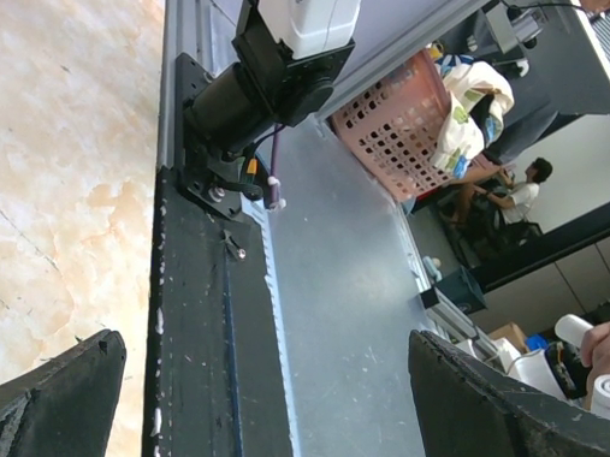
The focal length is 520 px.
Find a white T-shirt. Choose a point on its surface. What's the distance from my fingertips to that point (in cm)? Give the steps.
Where the fingertips would meet: at (263, 344), depth: about 14.9 cm
White T-shirt: at (522, 195), depth: about 452.1 cm
Ahead = object depth - fingertip depth = 452.1 - 14.9 = 437.2 cm
Right of the fingertips: about 226.6 cm
Down from the fingertips: about -73.0 cm
Distance = sqrt(ahead^2 + right^2 + down^2) = sqrt(437.2^2 + 226.6^2 + (-73.0)^2) = 497.8 cm
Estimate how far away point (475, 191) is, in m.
5.27
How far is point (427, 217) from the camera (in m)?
5.43
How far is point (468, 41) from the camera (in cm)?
88.7
